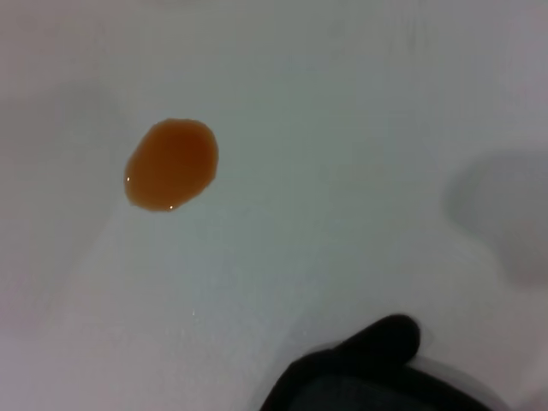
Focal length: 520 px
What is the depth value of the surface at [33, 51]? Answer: 24.7 centimetres.
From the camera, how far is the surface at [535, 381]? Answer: 20.0 centimetres.
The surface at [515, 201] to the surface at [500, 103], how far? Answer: 4.2 centimetres.
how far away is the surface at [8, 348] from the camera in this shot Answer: 22.4 centimetres.
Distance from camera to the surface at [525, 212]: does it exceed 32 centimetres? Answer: No.
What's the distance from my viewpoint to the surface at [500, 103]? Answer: 21.9 centimetres.
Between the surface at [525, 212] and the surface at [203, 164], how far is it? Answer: 13.5 centimetres.
